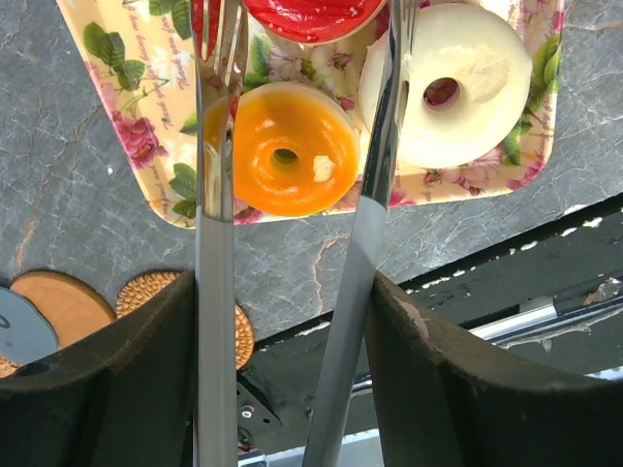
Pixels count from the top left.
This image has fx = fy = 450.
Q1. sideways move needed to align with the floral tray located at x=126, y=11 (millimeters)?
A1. 75 millimeters left to line up with the floral tray.

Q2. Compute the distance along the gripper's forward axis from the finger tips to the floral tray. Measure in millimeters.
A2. Looks like 138 millimeters.

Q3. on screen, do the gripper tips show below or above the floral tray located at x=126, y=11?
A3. The gripper tips appear below the floral tray located at x=126, y=11 in the 2D image.

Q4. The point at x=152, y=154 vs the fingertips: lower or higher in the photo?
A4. In the photo, the point at x=152, y=154 appears higher than the fingertips.

